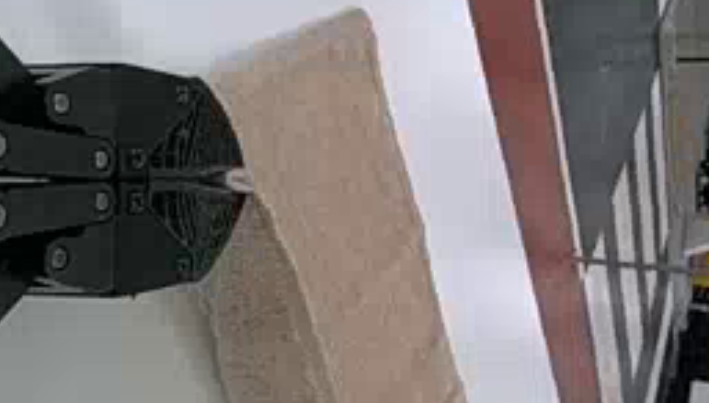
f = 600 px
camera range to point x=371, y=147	47.2 cm
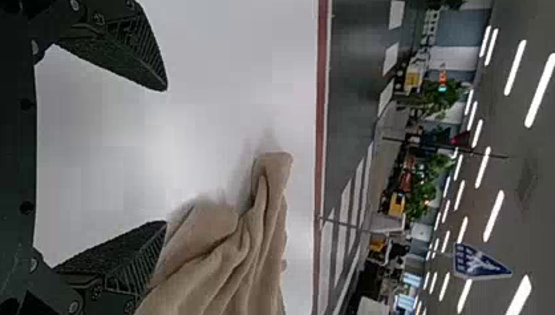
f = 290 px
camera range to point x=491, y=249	574.0 cm
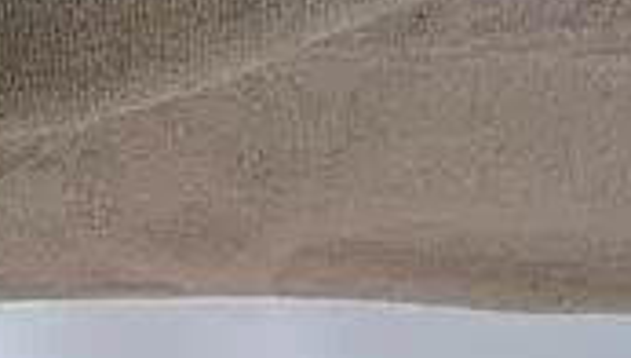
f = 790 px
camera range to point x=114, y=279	31.8 cm
